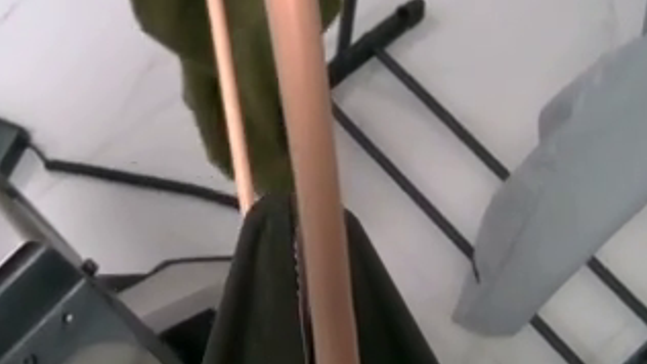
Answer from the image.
how far away is the point at (645, 309) from the camera in this shot
Report lengths in cm.
115.6

What's the as-the-crow-flies distance from the point at (645, 309) to the point at (130, 64)? Report lengths in cm.
101.1

I'd like to know which is nearer the camera: the point at (645, 324) or the point at (19, 342).
point at (19, 342)

Tell me the distance from the viewpoint to the point at (369, 37). Report lengths in cm.
127.2

Q: distance between the point at (611, 342) and the point at (369, 37)? Report lengths in cm.
67.7

Depth of the point at (459, 72) from the viewer? Report lengths in cm.
129.5

